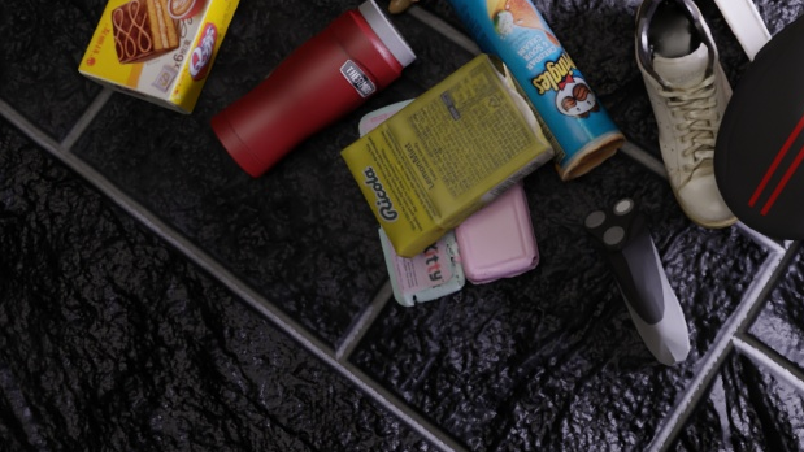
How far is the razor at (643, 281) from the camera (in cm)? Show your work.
Opposite edges: (608, 209), (683, 361)
Real span across the view ≈ 15.8 cm
Span in pixels = √((683 − 608)² + (361 − 209)²) = 169 px
Focal length ≈ 1190 px
Distance = focal length × real span ÷ span in pixels = 1190 × 15.8 ÷ 169 = 111.3 cm
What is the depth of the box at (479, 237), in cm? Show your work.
Opposite edges: (407, 101), (454, 293)
Real span across the view ≈ 19.3 cm
Span in pixels = √((454 − 407)² + (293 − 101)²) = 198 px
Distance = focal length × real span ÷ span in pixels = 1190 × 19.3 ÷ 198 = 116.0 cm
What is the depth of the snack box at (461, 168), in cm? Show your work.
Opposite edges: (372, 211), (527, 101)
Real span across the view ≈ 18.0 cm
Span in pixels = √((527 − 372)² + (211 − 101)²) = 190 px
Distance = focal length × real span ÷ span in pixels = 1190 × 18.0 ÷ 190 = 112.7 cm
